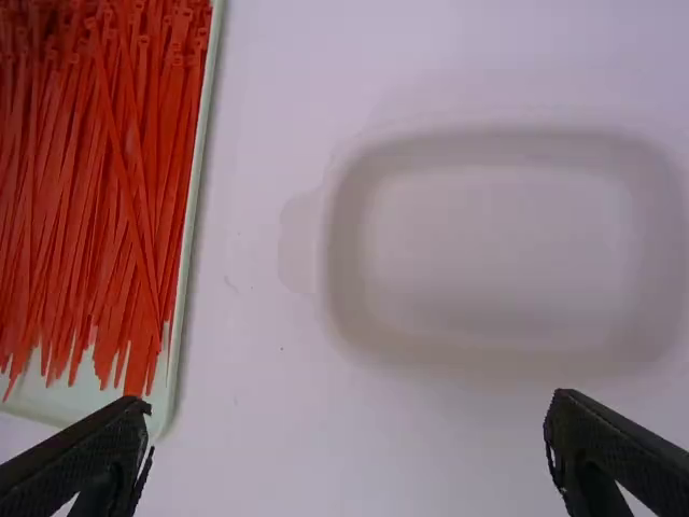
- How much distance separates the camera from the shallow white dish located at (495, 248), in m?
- 0.25 m
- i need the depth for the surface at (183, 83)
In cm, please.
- 31 cm
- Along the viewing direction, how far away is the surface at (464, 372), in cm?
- 25 cm
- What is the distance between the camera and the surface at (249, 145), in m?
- 0.31 m
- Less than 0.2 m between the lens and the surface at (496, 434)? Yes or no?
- No
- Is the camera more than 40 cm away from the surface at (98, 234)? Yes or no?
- No
